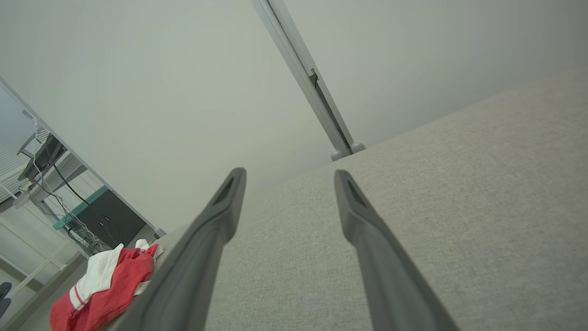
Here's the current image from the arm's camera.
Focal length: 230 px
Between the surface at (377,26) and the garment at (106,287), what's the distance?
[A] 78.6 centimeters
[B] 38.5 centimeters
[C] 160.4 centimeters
[A]

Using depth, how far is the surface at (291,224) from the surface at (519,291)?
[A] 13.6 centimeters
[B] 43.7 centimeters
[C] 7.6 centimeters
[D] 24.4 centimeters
[D]

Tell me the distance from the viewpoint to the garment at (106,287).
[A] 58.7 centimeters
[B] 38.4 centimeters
[B]

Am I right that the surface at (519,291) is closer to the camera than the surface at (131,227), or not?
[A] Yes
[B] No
[A]

